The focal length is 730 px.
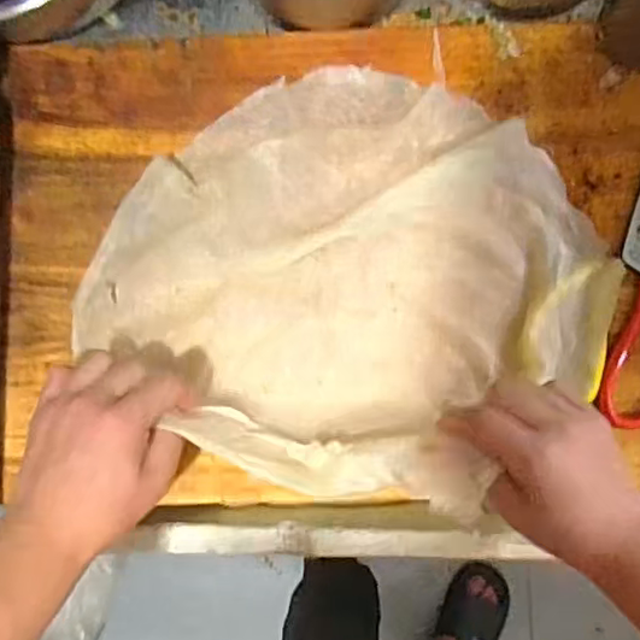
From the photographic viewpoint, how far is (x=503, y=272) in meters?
0.510

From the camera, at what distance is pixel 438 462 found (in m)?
0.455

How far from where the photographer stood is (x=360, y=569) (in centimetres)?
113.5

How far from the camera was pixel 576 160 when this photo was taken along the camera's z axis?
514 mm

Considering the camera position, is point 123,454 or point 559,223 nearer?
point 123,454

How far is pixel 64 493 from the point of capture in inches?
15.95

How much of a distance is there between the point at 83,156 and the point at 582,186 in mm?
356

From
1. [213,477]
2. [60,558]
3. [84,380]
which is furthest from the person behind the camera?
[213,477]

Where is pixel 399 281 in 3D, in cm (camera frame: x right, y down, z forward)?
(5.6, -2.7, 51.2)

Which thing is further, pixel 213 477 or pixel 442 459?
pixel 213 477

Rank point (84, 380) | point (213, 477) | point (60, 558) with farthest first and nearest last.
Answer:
point (213, 477), point (84, 380), point (60, 558)

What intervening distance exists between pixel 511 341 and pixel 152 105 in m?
0.305

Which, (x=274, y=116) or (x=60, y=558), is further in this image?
(x=274, y=116)

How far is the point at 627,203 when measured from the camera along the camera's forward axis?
0.504m

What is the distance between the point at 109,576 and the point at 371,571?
0.438 meters

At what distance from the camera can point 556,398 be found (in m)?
0.437

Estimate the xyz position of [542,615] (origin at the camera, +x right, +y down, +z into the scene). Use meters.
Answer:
(0.393, 0.520, 1.247)

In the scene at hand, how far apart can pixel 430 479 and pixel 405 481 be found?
0.017 m

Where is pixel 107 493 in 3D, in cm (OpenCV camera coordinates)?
(-12.2, 10.0, 41.6)

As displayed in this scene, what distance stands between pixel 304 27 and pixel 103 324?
0.855ft

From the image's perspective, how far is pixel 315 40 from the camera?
0.538 metres

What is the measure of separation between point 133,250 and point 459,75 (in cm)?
26.2

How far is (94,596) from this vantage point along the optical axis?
32.39 inches
